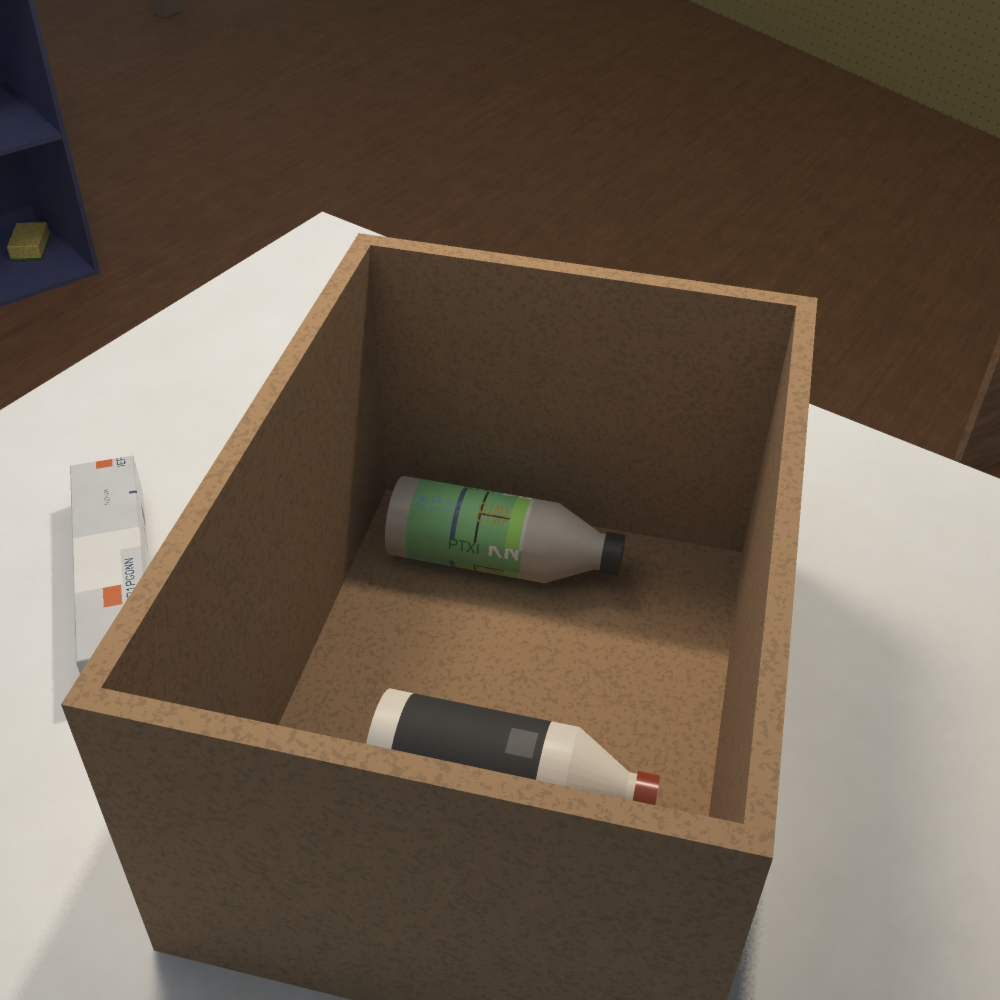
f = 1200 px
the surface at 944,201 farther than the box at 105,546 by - 82.1 in
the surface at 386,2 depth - 149.2 in
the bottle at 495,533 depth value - 32.6 in
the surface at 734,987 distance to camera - 25.6 in
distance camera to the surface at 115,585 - 31.7 in
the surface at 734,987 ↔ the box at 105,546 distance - 19.6 in
